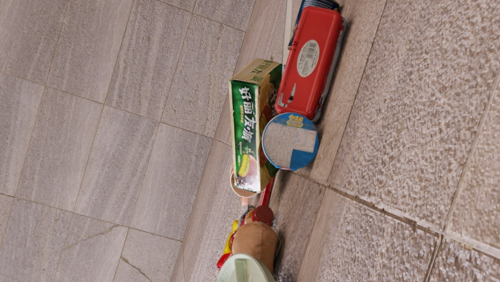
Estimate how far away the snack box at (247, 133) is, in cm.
96.9
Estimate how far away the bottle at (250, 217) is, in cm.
103.6
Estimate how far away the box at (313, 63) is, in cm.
89.3
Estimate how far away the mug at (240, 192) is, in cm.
123.4
